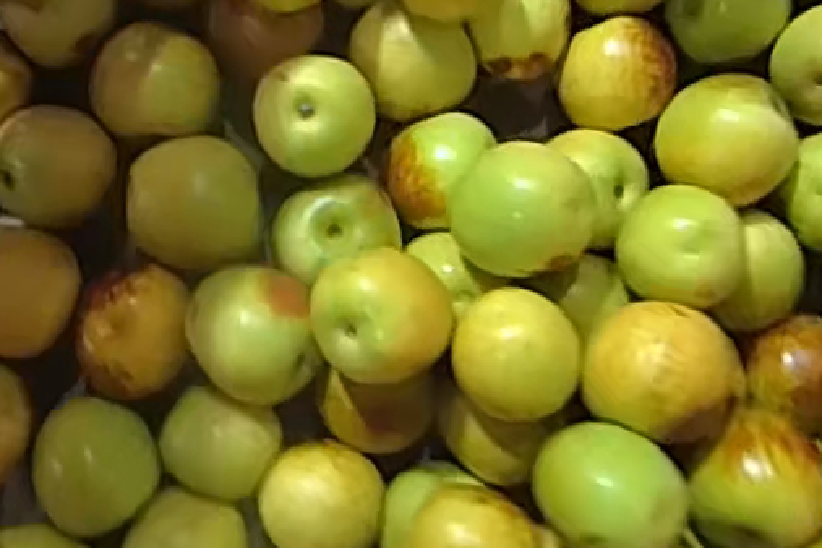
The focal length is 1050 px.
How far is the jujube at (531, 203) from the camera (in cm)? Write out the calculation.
Opposite edges: (447, 212), (597, 211)
True size ≈ 4.6 cm
Size in pixels = √((597 − 447)² + (212 − 211)²) = 150 px
Distance from the camera = focal length × true size / size in pixels = 1050 × 4.6 / 150 = 32.2 cm
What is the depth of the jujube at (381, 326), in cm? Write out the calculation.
Opposite edges: (309, 317), (455, 317)
True size ≈ 4.4 cm
Size in pixels = 455 − 309 = 146 px
Distance from the camera = focal length × true size / size in pixels = 1050 × 4.4 / 146 = 31.6 cm
